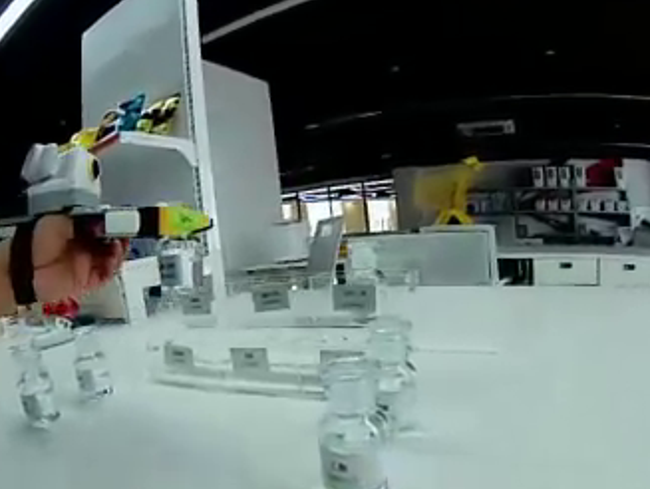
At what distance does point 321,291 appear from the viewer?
487mm

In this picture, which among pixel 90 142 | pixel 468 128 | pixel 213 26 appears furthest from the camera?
pixel 468 128

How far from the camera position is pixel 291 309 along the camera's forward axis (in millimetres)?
491

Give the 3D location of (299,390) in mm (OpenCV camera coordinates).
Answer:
(-27, 157, 432)

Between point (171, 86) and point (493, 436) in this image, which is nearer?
point (493, 436)

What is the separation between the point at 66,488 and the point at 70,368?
436 millimetres

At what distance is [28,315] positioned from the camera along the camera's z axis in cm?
130.2

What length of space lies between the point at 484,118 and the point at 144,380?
6394mm

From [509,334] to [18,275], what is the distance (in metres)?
0.642

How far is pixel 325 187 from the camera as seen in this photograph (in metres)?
5.848

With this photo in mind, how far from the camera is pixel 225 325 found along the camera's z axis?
519mm

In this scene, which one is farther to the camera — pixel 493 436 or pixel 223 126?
pixel 223 126

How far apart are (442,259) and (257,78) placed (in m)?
3.377

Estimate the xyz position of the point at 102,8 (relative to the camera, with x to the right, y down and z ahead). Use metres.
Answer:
(-1.498, -1.835, 2.400)

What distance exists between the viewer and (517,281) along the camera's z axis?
7.768 feet

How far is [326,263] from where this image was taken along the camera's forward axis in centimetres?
197.4

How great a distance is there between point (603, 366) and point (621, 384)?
2.30 inches

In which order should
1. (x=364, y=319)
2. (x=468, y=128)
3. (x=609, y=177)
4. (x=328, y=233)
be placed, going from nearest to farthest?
(x=364, y=319) < (x=328, y=233) < (x=609, y=177) < (x=468, y=128)

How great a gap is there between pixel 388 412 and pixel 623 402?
9.72 inches

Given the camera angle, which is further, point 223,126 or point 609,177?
point 609,177

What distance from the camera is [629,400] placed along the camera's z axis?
31.4cm

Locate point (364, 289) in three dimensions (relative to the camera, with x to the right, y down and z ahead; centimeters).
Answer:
(4.4, 4.8, 45.5)

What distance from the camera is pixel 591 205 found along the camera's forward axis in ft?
16.937
